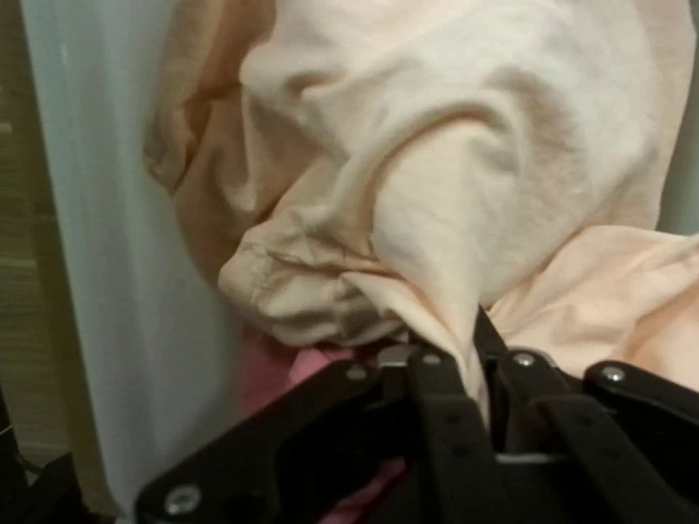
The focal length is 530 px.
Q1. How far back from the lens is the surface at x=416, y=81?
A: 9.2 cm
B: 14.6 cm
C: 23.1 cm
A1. B

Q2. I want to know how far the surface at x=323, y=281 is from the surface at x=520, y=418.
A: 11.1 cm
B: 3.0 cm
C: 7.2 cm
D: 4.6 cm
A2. C

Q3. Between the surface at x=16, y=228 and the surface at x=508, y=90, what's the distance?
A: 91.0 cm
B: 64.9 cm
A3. B

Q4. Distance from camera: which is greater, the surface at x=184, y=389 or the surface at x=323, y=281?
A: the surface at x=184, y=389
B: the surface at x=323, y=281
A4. A

